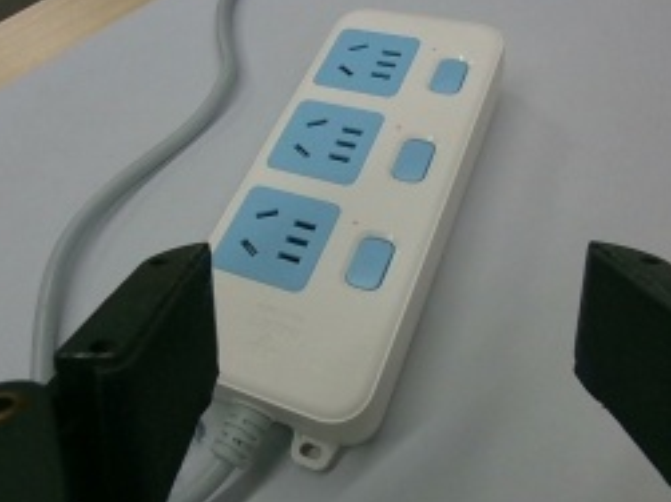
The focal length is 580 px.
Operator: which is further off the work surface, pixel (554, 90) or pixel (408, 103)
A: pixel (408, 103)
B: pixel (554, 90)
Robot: A
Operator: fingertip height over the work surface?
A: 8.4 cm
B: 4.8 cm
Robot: A
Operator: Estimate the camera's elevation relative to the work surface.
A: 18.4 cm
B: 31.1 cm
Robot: A
